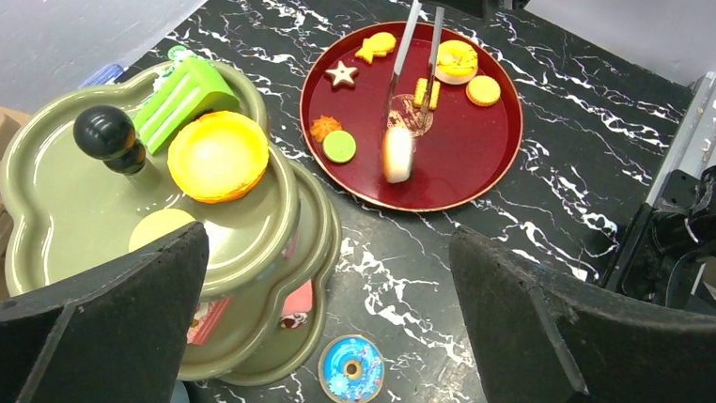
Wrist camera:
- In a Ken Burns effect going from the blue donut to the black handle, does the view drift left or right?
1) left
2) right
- 1
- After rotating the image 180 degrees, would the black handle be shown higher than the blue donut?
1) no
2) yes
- 1
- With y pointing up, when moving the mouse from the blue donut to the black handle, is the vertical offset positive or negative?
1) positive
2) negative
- 1
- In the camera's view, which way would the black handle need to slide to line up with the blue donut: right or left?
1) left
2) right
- 2
